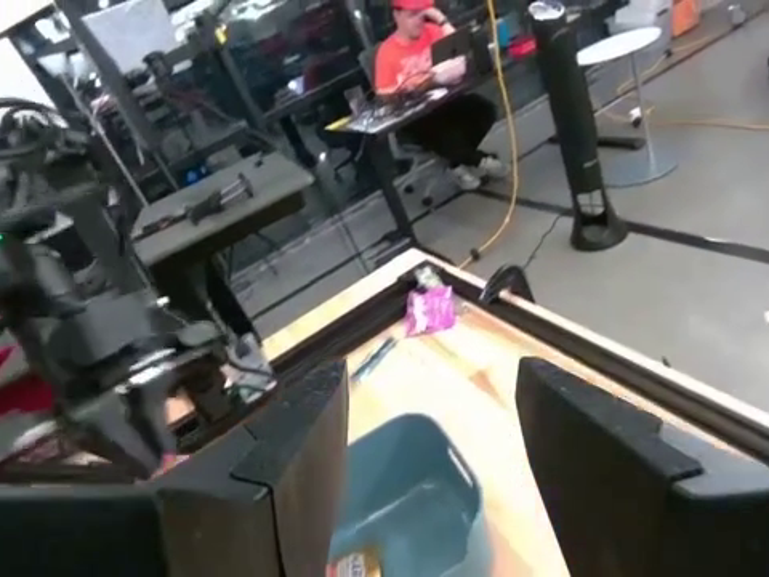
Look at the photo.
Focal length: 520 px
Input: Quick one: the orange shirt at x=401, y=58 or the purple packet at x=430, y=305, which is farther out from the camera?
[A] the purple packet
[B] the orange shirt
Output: B
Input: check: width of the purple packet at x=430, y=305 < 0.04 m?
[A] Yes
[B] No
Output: B
